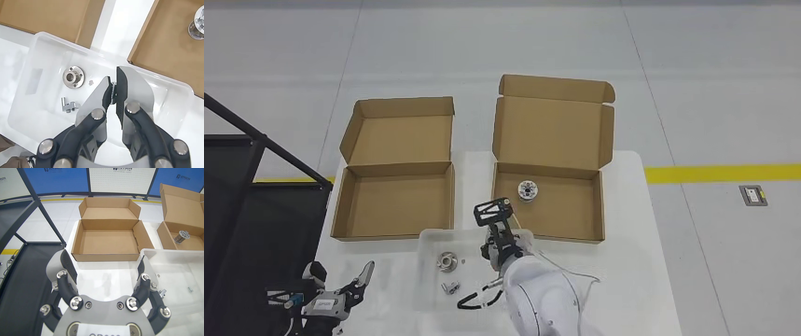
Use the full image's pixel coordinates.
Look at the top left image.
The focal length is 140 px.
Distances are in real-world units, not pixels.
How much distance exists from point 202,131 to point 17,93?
0.396m

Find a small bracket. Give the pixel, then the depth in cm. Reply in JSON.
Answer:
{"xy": [67, 106], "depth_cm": 34.5}

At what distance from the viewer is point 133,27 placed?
0.299 m

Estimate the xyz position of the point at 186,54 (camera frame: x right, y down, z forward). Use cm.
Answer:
(18.2, -6.0, 26.9)

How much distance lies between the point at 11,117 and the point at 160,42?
35.1 centimetres

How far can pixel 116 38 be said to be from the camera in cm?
31.3

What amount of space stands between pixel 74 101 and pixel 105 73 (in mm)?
105

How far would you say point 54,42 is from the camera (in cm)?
27.4

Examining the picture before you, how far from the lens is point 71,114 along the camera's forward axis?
36.1cm

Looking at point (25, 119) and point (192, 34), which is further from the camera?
point (25, 119)

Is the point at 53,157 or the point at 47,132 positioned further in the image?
the point at 47,132

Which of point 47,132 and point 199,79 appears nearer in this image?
point 199,79

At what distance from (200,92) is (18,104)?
1.259ft

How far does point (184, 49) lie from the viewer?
0.269 meters

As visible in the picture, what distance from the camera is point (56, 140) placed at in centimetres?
8.3

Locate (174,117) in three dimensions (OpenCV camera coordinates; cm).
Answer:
(13.3, 6.5, 24.3)

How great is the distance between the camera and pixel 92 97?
0.342 ft

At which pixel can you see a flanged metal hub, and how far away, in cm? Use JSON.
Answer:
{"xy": [72, 77], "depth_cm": 34.0}

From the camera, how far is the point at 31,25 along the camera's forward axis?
0.374 m

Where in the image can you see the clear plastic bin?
[36,40]

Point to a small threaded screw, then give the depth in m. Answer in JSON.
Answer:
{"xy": [112, 90], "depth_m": 0.122}
